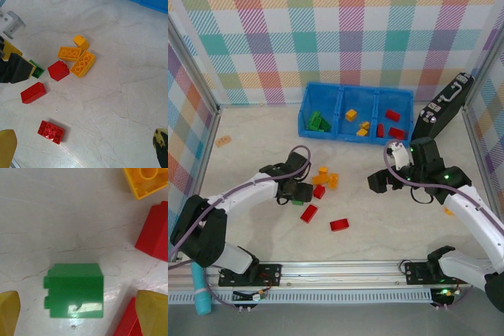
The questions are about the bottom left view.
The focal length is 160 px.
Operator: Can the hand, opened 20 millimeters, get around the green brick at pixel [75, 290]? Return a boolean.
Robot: False
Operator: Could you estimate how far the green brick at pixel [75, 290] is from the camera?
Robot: It's 4.3 inches away.
